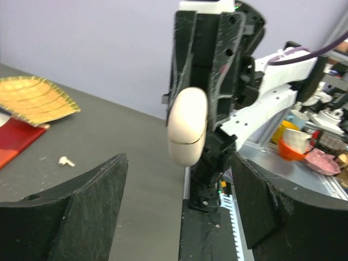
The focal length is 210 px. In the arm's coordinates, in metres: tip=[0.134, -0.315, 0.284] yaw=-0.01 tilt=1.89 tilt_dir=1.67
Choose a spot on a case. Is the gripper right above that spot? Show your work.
Case: pixel (188, 127)
Going straight down, the gripper lands at: (178, 158)
Offset right in the image ≈ -0.004 m
Offset up in the image ≈ -0.012 m (measured parallel to the ground, though from here the point appears above the landing spot)
Image right, in the arm's axes = (cos(yaw), sin(yaw)) = (cos(-0.01), sin(-0.01)) = (1.000, -0.010)
Image up, in the arm's axes = (-sin(yaw), cos(yaw)) = (0.010, 1.000)
Move = offset right × image right + offset up × image up = -0.004 × (1.000, -0.010) + (-0.012) × (0.010, 1.000) = (-0.004, -0.012) m
Target = tip + move = (0.134, -0.315) + (-0.004, -0.012) = (0.130, -0.327) m
Distance to move = √((-0.004)² + (-0.012)²) = 0.013 m
Lined up (within 0.02 m)? 0.013 < 0.02, so yes
